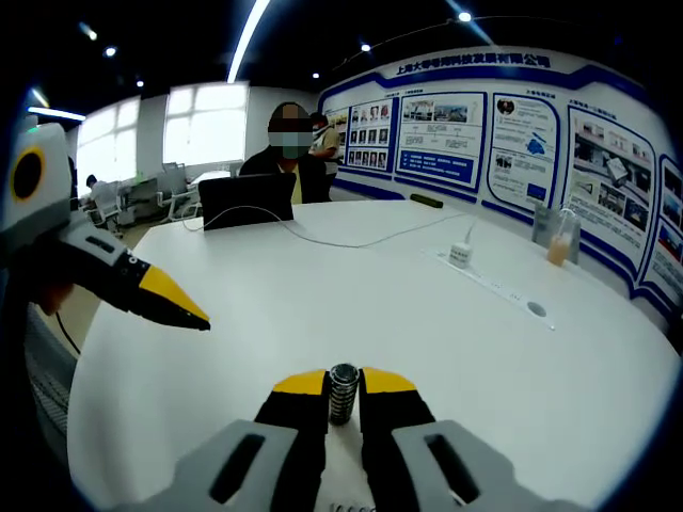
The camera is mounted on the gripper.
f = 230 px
The camera sees the small metal coil spring at pixel column 343, row 392 at a depth of 10.6 cm.
In camera coordinates, the spot at pixel column 412, row 318 has a depth of 23.8 cm.
The camera is separated from the spot at pixel column 458, row 233 by 57.5 cm.
In camera coordinates, the spot at pixel column 453, row 280 has a depth of 32.6 cm.
The distance between the lens and the spot at pixel column 507, row 143 is 139.0 cm.
The spot at pixel column 216, row 236 is farther from the camera than the spot at pixel column 295, row 269 by 10.4 cm.
Looking through the camera, the spot at pixel column 228, row 329 is about 19.7 cm away.
